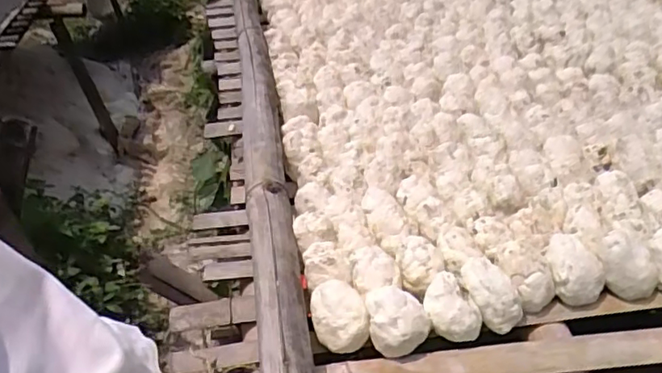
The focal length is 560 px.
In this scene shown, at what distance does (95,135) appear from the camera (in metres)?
2.220

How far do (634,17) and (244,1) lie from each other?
0.850 meters

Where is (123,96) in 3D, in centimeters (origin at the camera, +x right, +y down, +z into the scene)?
(-91.7, -39.8, 250.0)

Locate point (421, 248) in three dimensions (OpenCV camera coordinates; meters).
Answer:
(0.115, 0.078, 0.715)

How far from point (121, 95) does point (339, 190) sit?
1.961 m

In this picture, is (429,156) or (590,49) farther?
(590,49)

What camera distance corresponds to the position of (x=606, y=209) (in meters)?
0.777

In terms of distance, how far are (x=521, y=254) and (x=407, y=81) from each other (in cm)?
47.0

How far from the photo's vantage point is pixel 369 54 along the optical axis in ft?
3.708

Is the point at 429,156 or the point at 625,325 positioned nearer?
the point at 625,325

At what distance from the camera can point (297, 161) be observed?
90.4 cm

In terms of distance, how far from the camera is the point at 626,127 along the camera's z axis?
0.938 m

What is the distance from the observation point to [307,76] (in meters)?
1.086

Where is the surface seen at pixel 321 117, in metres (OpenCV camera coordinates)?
(-0.016, -0.122, 1.001)

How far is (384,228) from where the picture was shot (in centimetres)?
76.0

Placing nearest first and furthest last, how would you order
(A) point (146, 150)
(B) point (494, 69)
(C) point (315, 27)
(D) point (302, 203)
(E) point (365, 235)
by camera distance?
(E) point (365, 235), (D) point (302, 203), (B) point (494, 69), (C) point (315, 27), (A) point (146, 150)

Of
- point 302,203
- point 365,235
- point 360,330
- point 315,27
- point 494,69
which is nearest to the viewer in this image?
point 360,330

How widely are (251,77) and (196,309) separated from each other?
46.7cm

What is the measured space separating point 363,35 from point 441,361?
2.407 ft

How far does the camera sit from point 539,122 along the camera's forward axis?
0.951 meters

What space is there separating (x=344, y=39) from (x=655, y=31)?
65.9 centimetres

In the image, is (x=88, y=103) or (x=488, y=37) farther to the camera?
(x=88, y=103)

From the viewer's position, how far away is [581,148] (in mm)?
889
